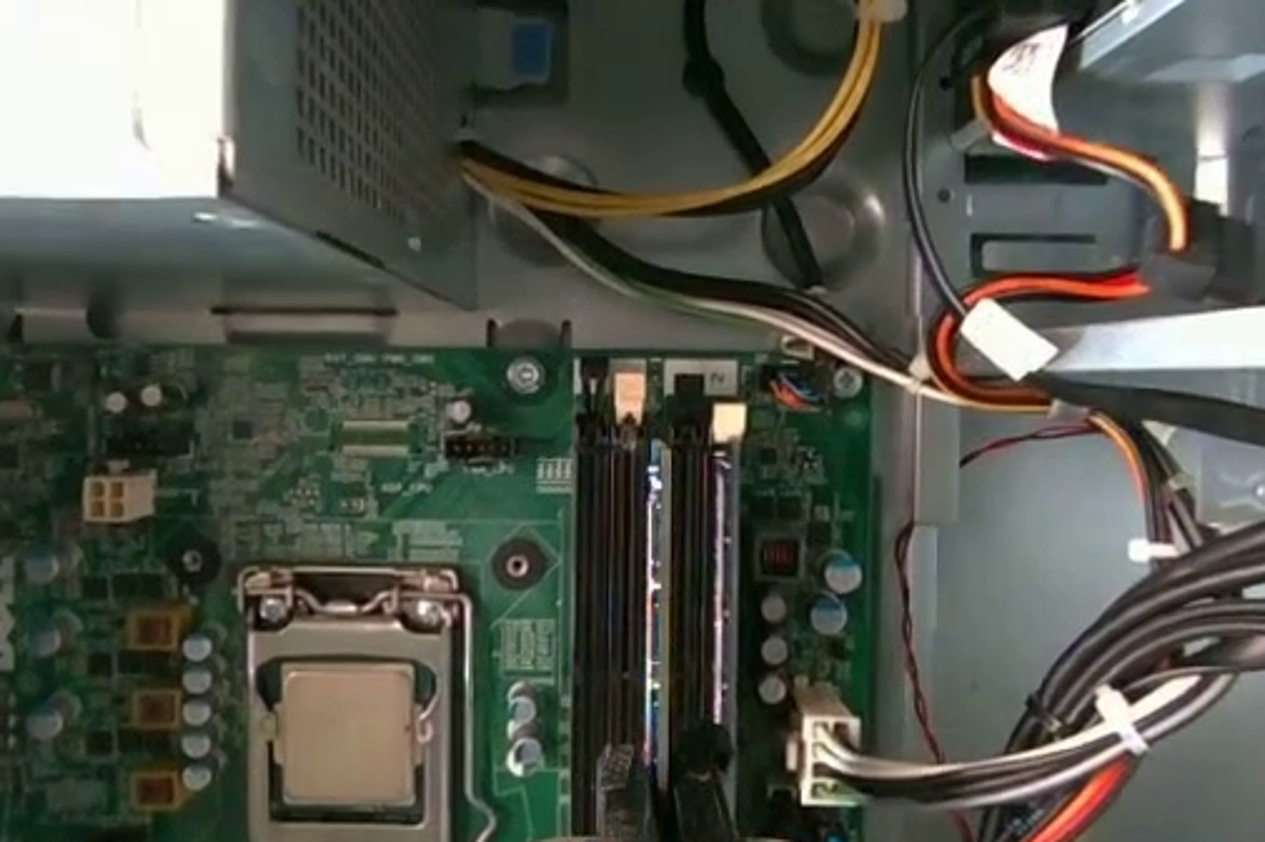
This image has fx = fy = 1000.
How wide is the processor at (346, 735) from the gripper's point of view (millimetres)? Reply in plain English.
=> About 32 mm, judging by the image.
Along the viewing direction, how far away is the ram at (727, 590) (millimetres)? Reply in plain English.
=> That's 204 mm.
From the camera, how far is the processor at (346, 735) (millimetres)? Reply in plain English.
=> Approximately 222 mm.
